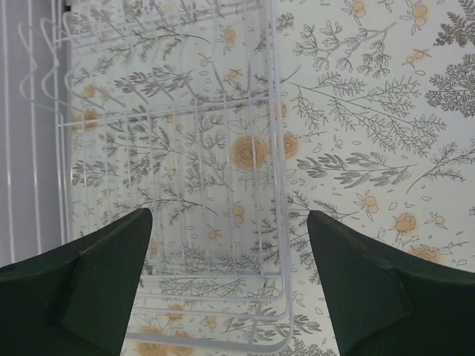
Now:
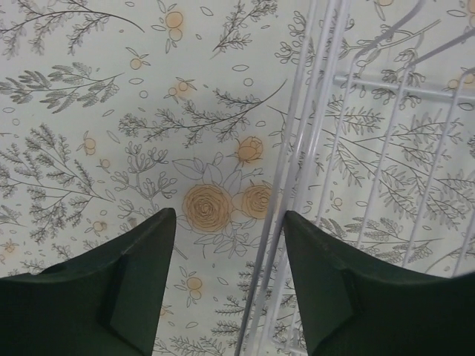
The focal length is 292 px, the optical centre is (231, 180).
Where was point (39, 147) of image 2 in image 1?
[136, 120]
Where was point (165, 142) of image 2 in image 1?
[221, 110]
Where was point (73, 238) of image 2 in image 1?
[153, 182]
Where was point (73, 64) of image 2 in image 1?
[164, 65]
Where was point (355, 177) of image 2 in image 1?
[350, 125]
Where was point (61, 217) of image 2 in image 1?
[145, 167]
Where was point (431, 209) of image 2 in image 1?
[406, 143]
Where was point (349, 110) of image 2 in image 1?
[343, 81]
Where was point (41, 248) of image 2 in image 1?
[129, 191]
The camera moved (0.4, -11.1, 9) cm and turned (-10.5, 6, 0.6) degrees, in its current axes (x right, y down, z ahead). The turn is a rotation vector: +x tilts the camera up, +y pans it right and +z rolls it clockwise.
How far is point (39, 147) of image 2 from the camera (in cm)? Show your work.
In image 1: (136, 120)
Lens distortion: small
With the camera's turn undone = (136, 120) rotated by (10.5, -6, -0.6) degrees = (93, 59)
Disparity in y = 59 - 147 = -88 px
Pixels from centre = 59 - 180 = -121 px
Depth = (focal length × move down - pixels from centre × move ahead) / disparity = (292 × (-11.1) - (-121) × 9) / (-88) = (-3241.2 - (-1089)) / (-88) = -2152.2 / (-88) = 24.5 cm
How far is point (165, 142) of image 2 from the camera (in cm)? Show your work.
In image 1: (221, 110)
Lens distortion: small
With the camera's turn undone = (221, 110) rotated by (10.5, -6, -0.6) degrees = (187, 49)
Disparity in y = 49 - 142 = -93 px
Pixels from centre = 49 - 180 = -131 px
Depth = (focal length × move down - pixels from centre × move ahead) / disparity = (292 × (-11.1) - (-131) × 9) / (-93) = (-3241.2 - (-1179)) / (-93) = -2062.2 / (-93) = 22.2 cm
